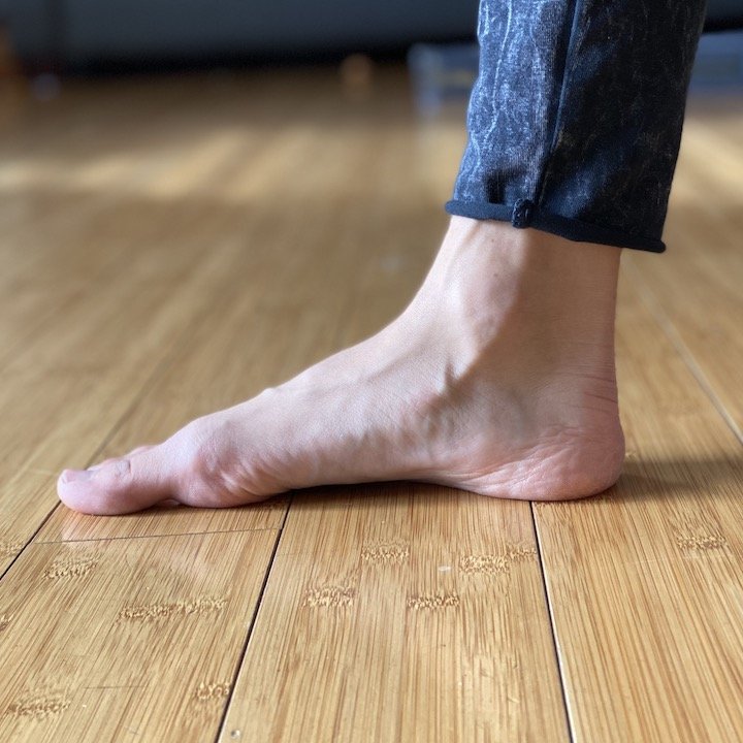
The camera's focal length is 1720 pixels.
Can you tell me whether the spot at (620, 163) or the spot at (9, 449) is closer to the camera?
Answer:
The spot at (620, 163).
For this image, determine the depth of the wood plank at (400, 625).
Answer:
57.5 cm.
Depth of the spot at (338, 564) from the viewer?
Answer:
62.2 cm.
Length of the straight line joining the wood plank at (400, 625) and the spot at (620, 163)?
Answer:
18.9 cm.
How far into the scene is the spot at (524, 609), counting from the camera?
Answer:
58.0 cm.
